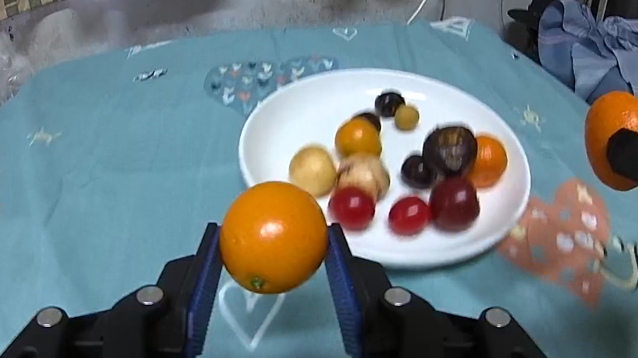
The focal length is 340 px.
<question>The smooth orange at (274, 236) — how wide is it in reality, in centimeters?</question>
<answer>roughly 4 centimeters</answer>
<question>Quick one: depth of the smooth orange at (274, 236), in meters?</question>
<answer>roughly 0.10 meters</answer>
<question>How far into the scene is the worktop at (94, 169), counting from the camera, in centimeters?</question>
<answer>roughly 31 centimeters</answer>
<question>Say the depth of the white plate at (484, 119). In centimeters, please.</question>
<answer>roughly 30 centimeters</answer>
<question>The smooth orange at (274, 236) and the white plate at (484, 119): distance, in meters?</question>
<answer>roughly 0.30 meters</answer>
